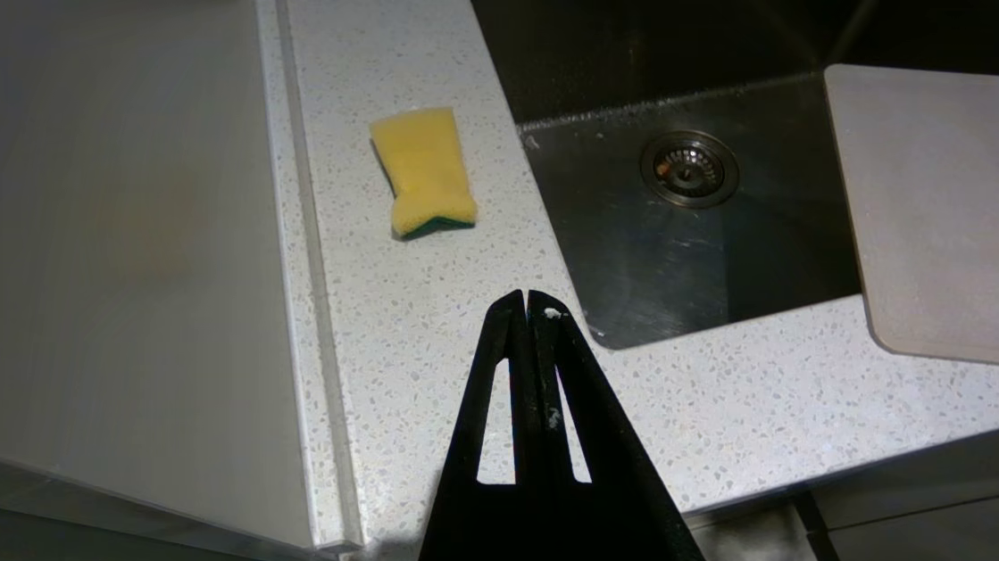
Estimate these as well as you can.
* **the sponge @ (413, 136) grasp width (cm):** 4.9
